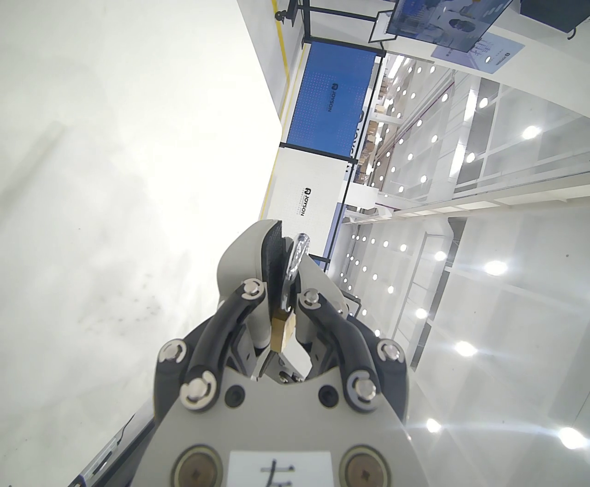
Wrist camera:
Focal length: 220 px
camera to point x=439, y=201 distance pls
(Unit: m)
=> 4.783
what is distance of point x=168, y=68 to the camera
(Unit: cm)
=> 18.7
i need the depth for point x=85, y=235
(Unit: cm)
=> 16.3
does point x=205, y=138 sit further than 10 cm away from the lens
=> yes
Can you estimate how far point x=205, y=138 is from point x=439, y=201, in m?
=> 5.747
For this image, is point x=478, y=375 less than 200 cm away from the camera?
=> no
